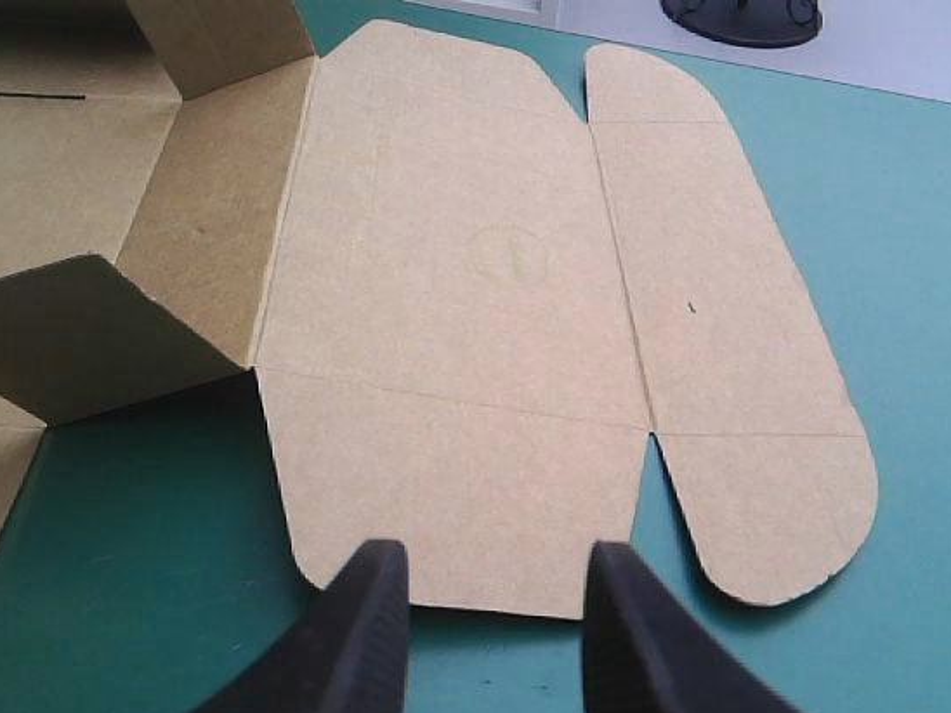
Suppose you drive the end effector forward by 10 cm. Would you still come up short of the brown board box at column 448, row 269? Write 1 for yes and 0 for no.
1
Determine the left-right offset of the brown board box at column 448, row 269 from the fingertips. (Unit: cm)
left: 2.3 cm
